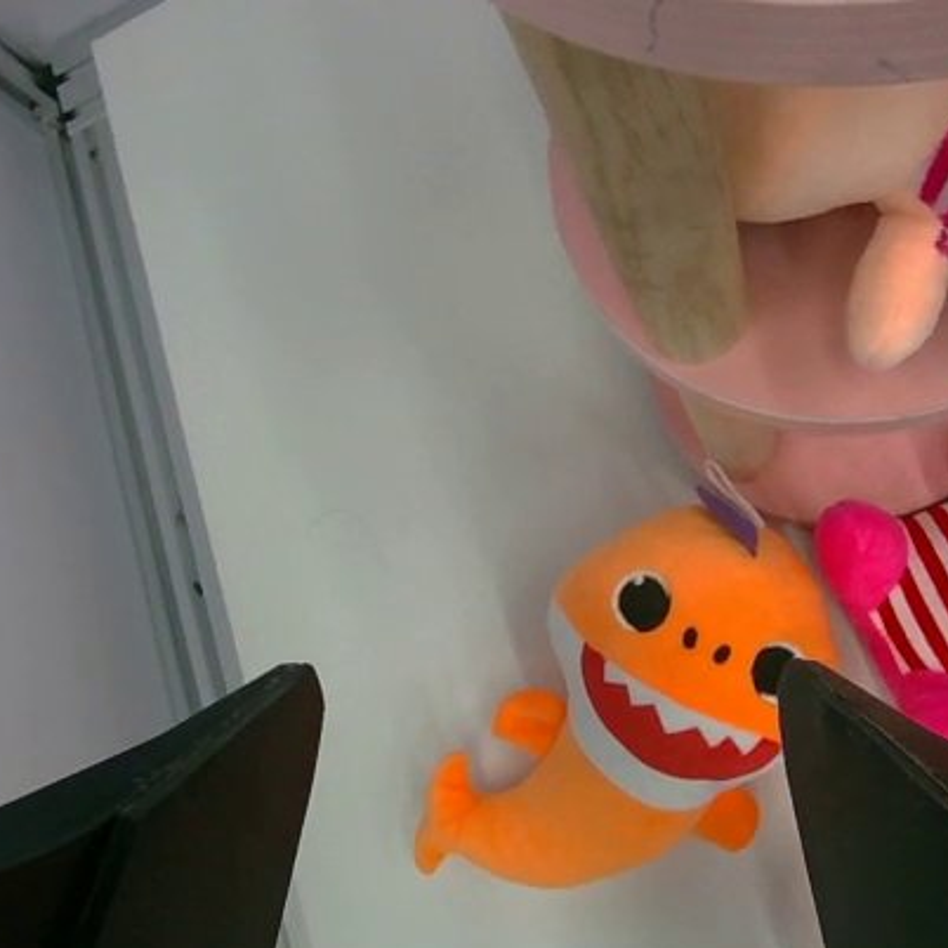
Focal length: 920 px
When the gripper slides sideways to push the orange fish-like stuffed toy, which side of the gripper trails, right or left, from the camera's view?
left

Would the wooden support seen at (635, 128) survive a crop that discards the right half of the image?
no

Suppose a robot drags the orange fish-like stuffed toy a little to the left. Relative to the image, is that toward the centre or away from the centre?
toward the centre

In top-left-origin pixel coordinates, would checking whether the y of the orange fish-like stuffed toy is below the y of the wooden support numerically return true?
no

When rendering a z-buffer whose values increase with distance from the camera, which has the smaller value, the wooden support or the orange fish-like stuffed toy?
the wooden support

